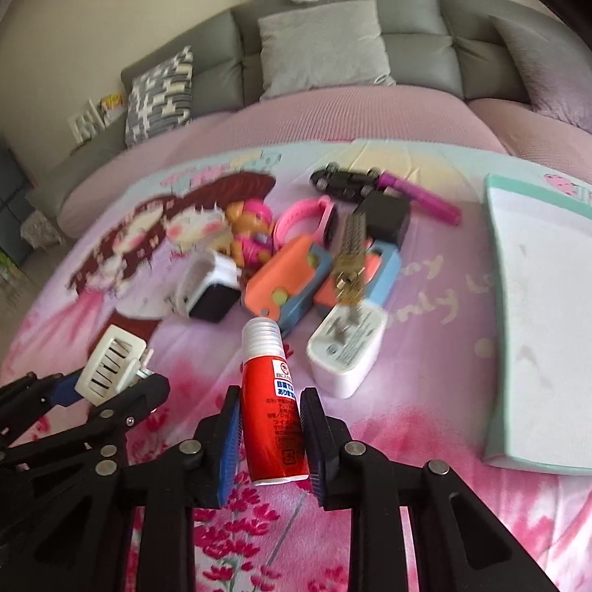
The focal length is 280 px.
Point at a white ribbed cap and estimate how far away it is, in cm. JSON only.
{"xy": [262, 336], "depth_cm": 12.7}
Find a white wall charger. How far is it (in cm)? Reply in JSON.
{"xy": [340, 366], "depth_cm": 12.4}
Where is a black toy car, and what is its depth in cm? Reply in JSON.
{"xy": [348, 186], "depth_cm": 22.6}
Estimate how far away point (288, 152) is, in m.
0.348
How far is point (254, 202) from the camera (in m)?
0.230
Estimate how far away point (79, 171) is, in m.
0.987
